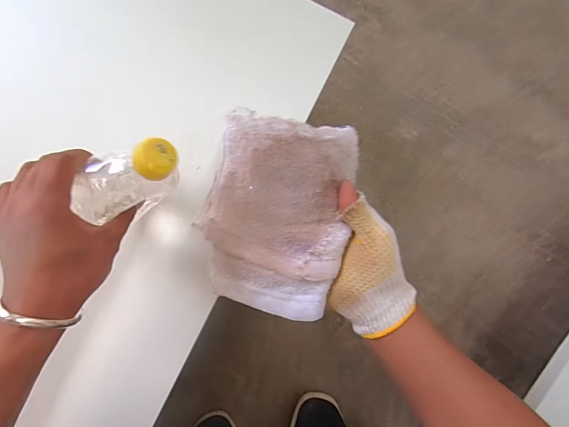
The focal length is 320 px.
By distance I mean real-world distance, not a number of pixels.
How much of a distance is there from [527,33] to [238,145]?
0.64 meters

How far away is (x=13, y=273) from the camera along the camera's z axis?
0.786 feet

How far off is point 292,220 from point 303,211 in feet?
0.05

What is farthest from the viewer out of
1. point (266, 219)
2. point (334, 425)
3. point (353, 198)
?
point (334, 425)

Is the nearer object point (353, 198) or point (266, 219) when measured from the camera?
point (353, 198)

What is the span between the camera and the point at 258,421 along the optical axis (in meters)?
0.58

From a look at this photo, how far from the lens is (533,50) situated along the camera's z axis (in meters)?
0.60

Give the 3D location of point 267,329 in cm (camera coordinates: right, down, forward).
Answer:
(-3.1, 20.6, 56.3)

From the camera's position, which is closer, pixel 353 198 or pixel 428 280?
pixel 353 198

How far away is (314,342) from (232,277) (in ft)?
1.02

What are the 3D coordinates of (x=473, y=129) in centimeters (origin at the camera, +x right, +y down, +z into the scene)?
(35.5, -15.7, 59.2)

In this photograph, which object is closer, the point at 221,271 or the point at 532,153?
the point at 221,271

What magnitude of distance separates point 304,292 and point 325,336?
0.31 m

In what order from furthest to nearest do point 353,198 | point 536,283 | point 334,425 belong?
point 536,283, point 334,425, point 353,198

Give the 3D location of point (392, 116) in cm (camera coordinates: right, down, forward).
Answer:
(20.3, -18.3, 59.4)

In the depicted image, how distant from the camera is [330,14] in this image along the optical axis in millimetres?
422

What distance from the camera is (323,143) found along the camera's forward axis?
0.953 feet

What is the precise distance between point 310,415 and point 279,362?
98mm

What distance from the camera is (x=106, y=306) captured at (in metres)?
0.41

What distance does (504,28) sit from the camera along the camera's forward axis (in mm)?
599

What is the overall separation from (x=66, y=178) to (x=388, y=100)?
53.8 cm

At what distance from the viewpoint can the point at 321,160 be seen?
28.9 cm

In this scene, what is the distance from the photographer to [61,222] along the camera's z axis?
237 mm
